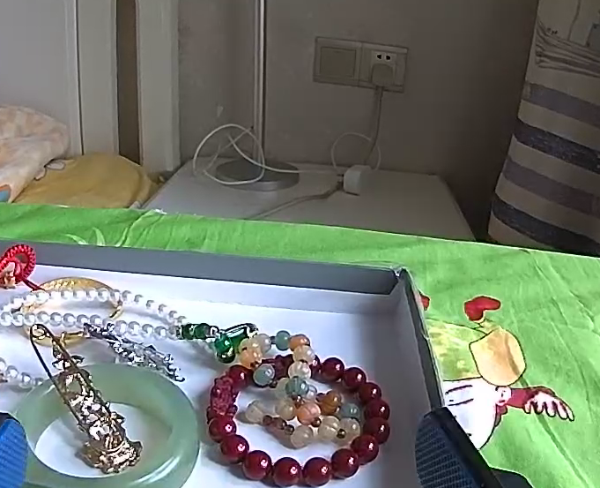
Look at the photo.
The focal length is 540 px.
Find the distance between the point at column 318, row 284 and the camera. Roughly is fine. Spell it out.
Thirty-one centimetres

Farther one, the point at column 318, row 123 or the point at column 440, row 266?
The point at column 318, row 123

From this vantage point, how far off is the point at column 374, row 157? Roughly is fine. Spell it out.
One hundred five centimetres

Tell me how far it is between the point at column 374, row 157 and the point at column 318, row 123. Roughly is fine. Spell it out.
Thirteen centimetres

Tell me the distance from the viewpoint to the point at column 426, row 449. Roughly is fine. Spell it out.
Eleven centimetres

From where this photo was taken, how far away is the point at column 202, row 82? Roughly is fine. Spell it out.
One hundred one centimetres

